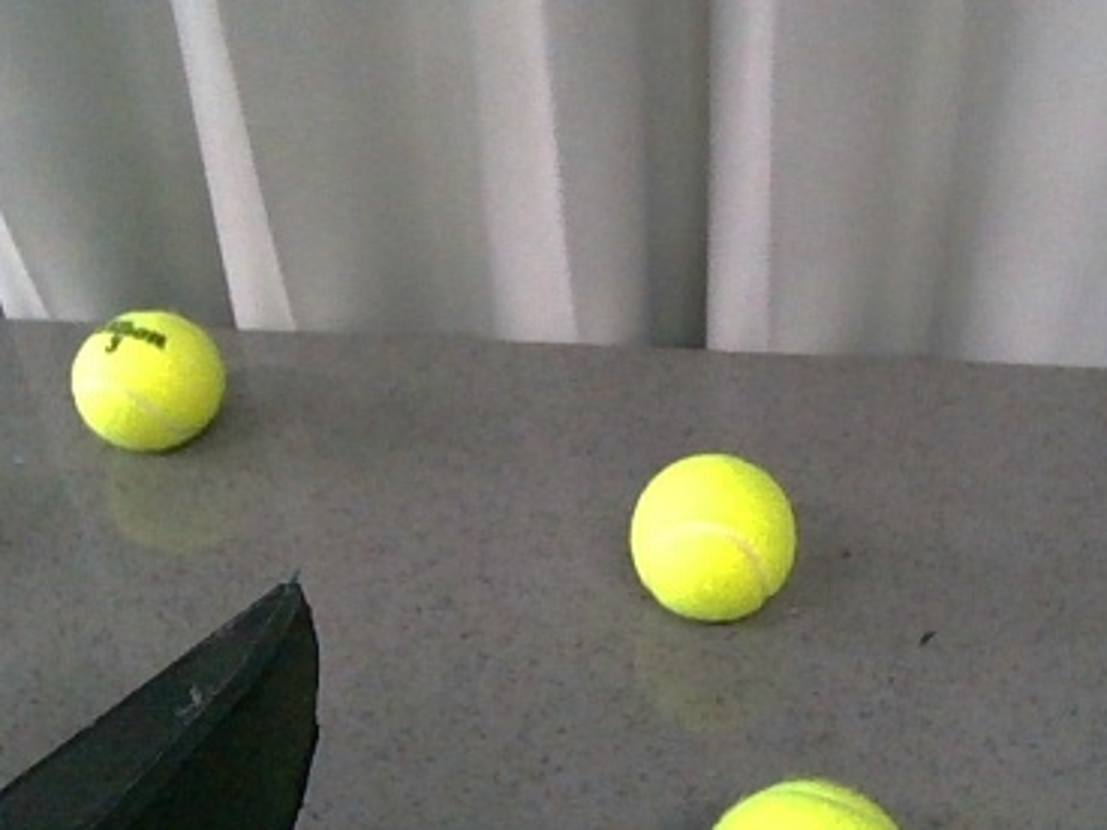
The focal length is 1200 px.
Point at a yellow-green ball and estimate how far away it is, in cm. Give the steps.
Pixel: (145, 374)
Opposite edges: (148, 311), (148, 449)
Size in the image = 449 - 311 = 138 px
Physical size ≈ 6.7 cm
Depth = focal length × physical size / size in the image = 1200 × 6.7 / 138 = 58.3 cm
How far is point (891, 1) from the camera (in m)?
0.595
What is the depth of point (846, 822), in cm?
33.8
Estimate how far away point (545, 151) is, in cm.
63.1
